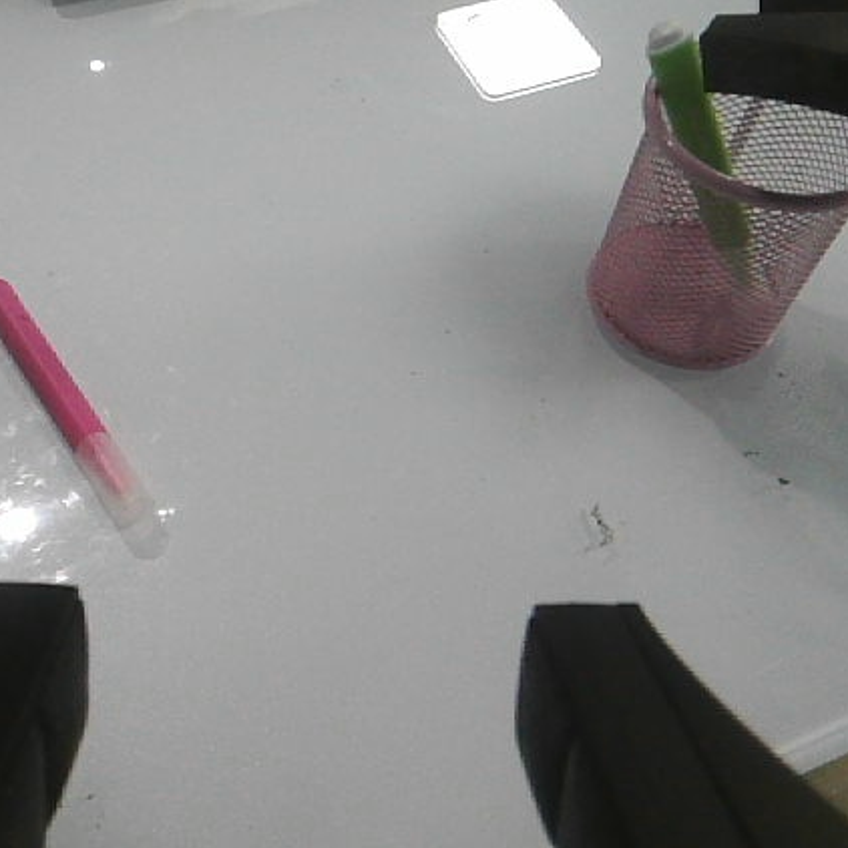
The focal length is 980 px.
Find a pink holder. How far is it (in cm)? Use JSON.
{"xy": [696, 302], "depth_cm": 38.3}
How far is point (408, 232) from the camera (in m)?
0.45
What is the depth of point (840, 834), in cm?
7.6
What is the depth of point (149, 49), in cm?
52.1
